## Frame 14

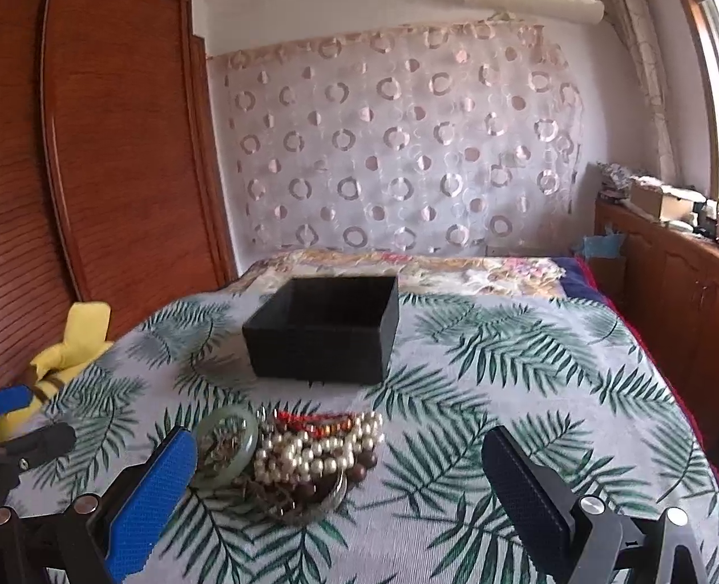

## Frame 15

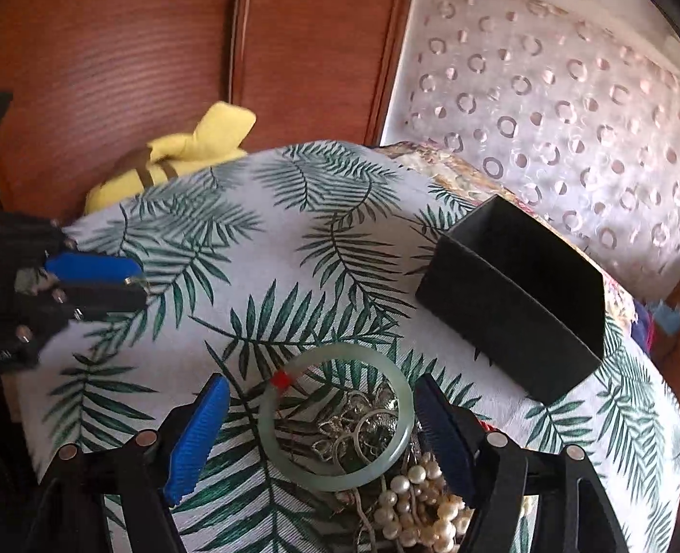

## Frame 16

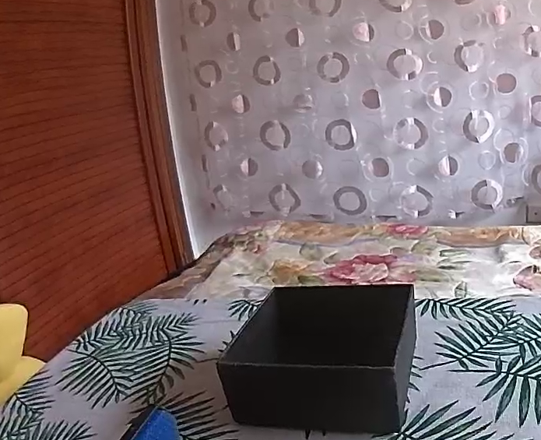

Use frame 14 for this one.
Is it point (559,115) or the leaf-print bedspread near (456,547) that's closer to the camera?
the leaf-print bedspread near (456,547)
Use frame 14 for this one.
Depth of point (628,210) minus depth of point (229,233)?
-0.96 meters
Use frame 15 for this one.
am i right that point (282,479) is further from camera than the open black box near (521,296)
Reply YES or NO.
NO
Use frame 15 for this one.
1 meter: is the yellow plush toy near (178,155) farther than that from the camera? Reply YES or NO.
NO
